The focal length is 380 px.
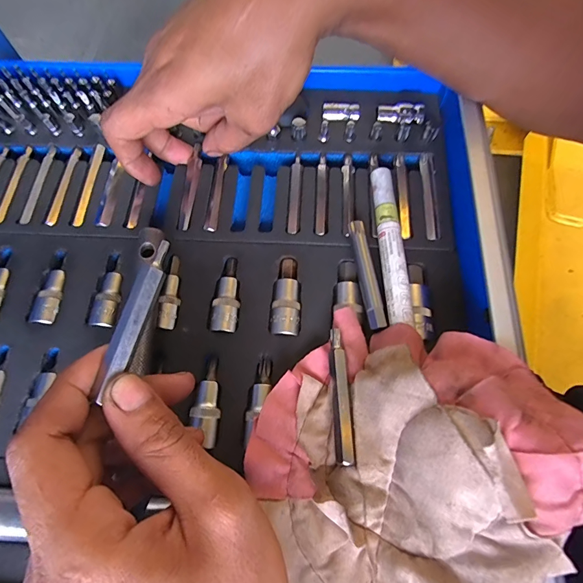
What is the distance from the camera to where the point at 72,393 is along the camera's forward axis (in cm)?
14.7

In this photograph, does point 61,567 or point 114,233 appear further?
point 114,233

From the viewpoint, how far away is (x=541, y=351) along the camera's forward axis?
67.1 centimetres

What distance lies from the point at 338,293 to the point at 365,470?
0.350ft

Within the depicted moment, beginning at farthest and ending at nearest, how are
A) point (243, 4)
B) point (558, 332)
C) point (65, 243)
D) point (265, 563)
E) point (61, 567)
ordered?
point (558, 332), point (65, 243), point (243, 4), point (265, 563), point (61, 567)

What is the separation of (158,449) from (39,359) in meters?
0.142

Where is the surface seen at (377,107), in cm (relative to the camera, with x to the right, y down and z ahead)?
(6.9, -14.6, 30.0)

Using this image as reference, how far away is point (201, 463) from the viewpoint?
0.488 feet

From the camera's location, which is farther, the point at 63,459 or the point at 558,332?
the point at 558,332

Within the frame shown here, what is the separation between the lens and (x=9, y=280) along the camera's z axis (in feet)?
0.847

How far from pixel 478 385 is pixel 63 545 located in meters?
0.173

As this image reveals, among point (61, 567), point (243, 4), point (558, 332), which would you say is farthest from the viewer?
point (558, 332)

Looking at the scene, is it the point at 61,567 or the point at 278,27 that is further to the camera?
the point at 278,27

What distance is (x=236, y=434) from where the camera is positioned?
8.63 inches

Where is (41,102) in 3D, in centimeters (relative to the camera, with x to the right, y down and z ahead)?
(-19.6, -14.8, 29.5)

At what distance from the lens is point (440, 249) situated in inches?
10.20

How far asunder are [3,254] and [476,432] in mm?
315

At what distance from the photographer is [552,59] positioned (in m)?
0.231

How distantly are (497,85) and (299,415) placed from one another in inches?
9.46

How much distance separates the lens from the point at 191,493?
0.143 m

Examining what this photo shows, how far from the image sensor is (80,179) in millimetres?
286

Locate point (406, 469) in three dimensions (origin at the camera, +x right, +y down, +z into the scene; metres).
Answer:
(0.055, 0.085, 0.179)

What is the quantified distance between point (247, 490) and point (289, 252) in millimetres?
153
